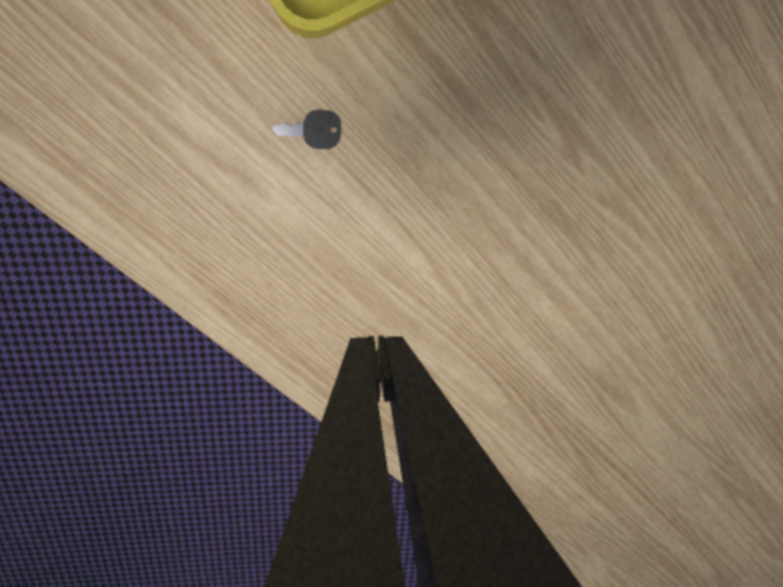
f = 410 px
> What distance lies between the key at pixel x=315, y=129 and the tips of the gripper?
Around 17.9 cm to the key at pixel x=315, y=129.
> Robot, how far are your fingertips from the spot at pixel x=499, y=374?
Close to 27.0 cm.
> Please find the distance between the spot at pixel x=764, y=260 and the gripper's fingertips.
I estimate 38.0 cm.
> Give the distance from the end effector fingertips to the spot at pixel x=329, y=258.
roughly 18.2 cm
